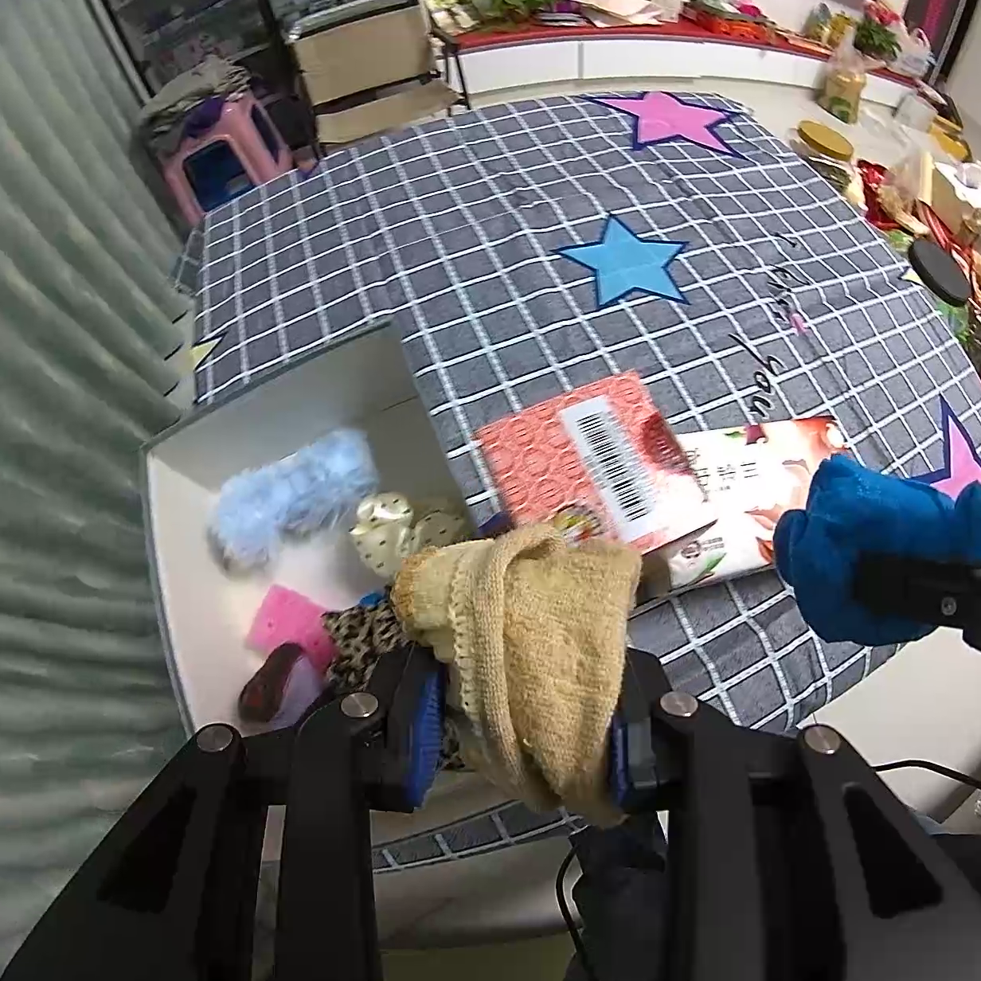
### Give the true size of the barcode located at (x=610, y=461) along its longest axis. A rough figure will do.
60 millimeters

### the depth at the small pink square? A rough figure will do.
297 millimeters

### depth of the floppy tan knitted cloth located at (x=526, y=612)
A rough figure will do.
88 millimeters

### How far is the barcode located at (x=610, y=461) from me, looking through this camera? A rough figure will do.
193 millimeters

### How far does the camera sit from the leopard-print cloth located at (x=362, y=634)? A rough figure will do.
241 millimeters

